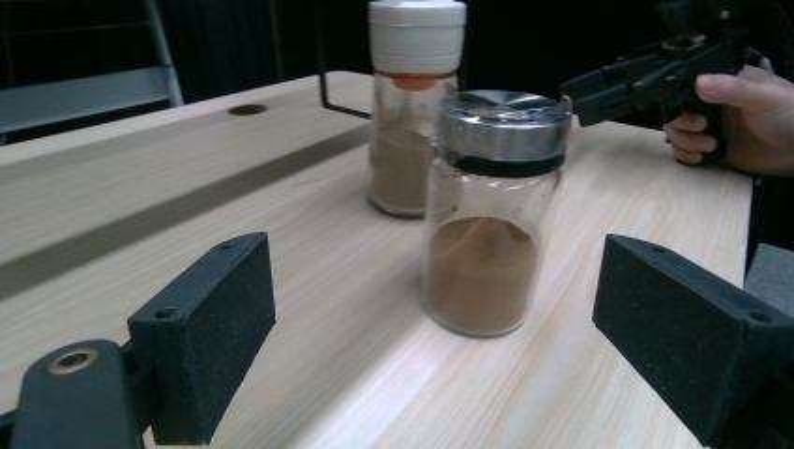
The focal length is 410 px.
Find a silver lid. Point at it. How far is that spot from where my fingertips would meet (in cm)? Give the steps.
Where the fingertips would meet: pixel (431, 251), depth ≈ 11.4 cm
Silver lid: pixel (500, 126), depth ≈ 15.8 cm
Forward = object depth − fingertip depth = 15.8 − 11.4 = 4.4 cm
Right of the fingertips ≈ 3.1 cm
Down from the fingertips ≈ -4.6 cm
Total distance = √(forward² + right² + down²) = √(4.4² + 3.1² + (-4.6)²) = 7.1 cm
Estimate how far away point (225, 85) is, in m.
1.86
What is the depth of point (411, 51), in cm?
24.2
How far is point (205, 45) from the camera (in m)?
1.75
